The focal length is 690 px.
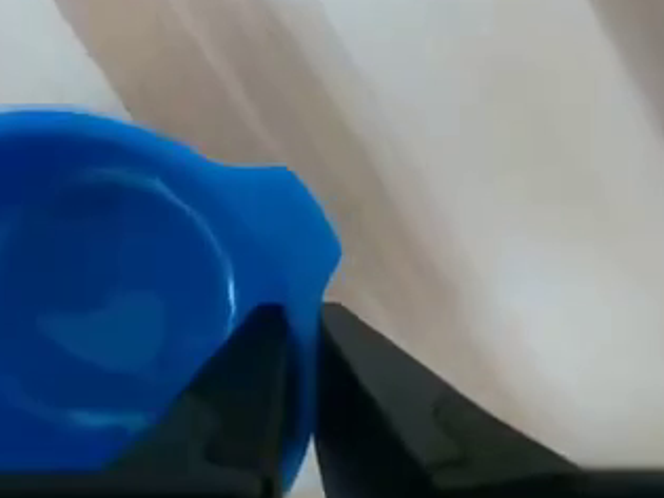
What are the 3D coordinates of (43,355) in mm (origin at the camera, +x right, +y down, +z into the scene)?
(-54, 20, 122)

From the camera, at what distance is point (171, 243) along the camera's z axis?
0.405ft

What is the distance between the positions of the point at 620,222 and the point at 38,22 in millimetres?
130

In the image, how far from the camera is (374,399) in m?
0.075

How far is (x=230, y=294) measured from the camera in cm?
12.7

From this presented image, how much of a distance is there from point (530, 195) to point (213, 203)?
72mm

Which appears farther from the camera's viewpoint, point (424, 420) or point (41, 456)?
point (41, 456)

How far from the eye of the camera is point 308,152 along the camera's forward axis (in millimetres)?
143

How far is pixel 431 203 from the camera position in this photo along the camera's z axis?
0.150m

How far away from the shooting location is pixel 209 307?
12.7 centimetres

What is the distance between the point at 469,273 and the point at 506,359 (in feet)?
0.073

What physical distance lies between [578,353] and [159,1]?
11.9 cm

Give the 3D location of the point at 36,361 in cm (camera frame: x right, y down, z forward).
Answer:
(-5.5, 2.1, 12.1)

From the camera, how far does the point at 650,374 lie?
0.167 meters

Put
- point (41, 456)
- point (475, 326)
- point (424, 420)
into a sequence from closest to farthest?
point (424, 420), point (41, 456), point (475, 326)

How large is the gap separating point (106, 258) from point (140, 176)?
17 millimetres

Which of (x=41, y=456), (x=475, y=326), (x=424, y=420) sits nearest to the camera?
(x=424, y=420)

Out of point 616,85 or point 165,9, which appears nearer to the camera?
point 165,9

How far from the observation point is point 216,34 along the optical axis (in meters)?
0.134

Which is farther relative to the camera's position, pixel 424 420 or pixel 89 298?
pixel 89 298

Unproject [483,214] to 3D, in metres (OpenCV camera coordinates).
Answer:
(0.032, -0.008, 0.153)

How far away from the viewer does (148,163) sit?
0.379 feet
